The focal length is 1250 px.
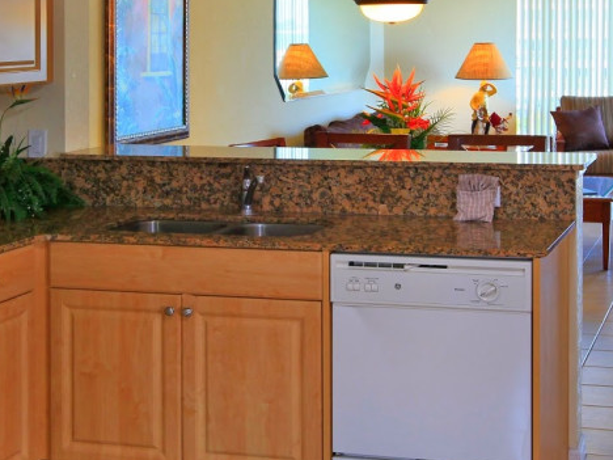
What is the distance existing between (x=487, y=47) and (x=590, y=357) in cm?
483

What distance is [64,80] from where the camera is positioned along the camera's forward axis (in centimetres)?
458

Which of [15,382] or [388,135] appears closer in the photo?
[15,382]

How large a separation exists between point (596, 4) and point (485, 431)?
27.0 ft

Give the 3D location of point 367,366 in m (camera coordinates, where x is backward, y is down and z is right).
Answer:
(-3.71, 0.40, 0.18)

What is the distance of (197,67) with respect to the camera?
6390 millimetres

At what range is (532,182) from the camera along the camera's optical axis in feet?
13.5

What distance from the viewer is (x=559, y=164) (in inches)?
161

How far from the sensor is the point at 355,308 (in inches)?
145

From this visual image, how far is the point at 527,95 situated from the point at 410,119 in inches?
174

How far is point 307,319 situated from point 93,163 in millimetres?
1224

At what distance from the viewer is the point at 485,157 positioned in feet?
14.3

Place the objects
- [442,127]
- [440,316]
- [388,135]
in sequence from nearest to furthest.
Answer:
1. [440,316]
2. [388,135]
3. [442,127]

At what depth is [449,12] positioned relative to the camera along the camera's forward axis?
35.6 feet

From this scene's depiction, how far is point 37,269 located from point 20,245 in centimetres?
13

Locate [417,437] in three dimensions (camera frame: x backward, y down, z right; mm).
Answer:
(-3711, 606, 323)

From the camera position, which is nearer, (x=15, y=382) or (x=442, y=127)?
(x=15, y=382)

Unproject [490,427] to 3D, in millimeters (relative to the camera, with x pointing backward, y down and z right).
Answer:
(-3651, 568, 528)

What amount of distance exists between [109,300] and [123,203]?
2.34ft

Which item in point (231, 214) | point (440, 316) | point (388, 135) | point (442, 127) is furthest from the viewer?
point (442, 127)

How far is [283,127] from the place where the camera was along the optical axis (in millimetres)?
7829

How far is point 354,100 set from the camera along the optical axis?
31.3ft

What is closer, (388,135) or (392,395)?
(392,395)
